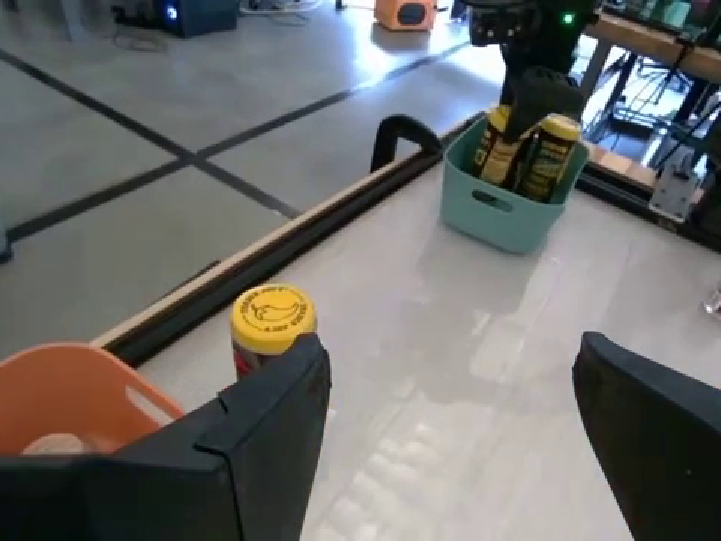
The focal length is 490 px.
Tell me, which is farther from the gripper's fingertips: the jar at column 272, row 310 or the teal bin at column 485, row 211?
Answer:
the teal bin
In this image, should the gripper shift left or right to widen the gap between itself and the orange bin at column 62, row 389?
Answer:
right
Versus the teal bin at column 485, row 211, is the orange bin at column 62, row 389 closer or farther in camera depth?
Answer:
closer
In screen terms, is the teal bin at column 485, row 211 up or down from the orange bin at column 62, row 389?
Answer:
up
